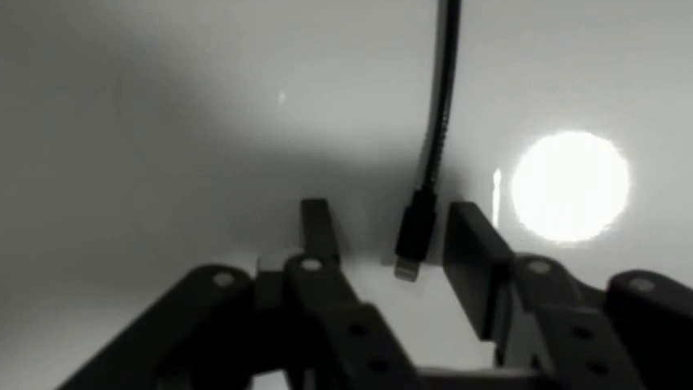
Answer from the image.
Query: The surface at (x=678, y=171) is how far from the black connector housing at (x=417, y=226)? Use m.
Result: approximately 0.079 metres
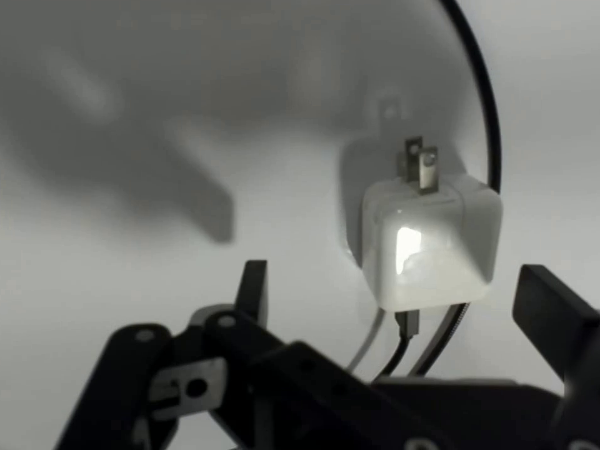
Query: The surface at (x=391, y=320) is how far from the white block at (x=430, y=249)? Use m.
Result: approximately 0.060 metres
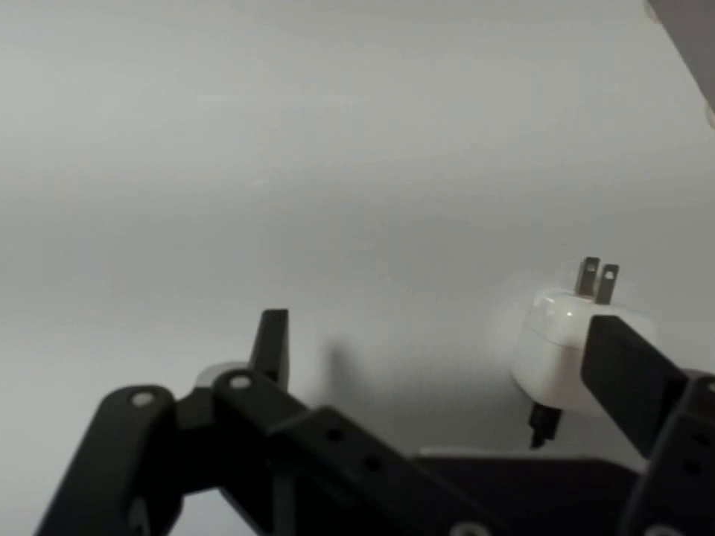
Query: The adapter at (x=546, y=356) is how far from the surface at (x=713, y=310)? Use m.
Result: approximately 0.095 metres
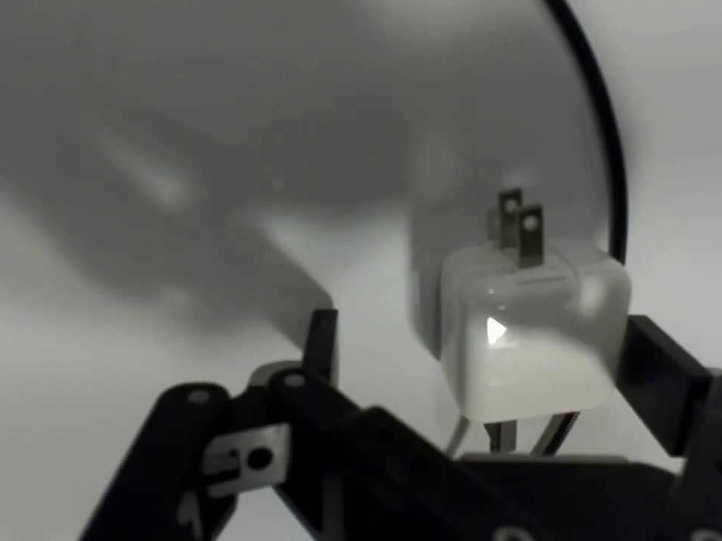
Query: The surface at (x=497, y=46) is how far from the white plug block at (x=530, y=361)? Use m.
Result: approximately 0.084 metres
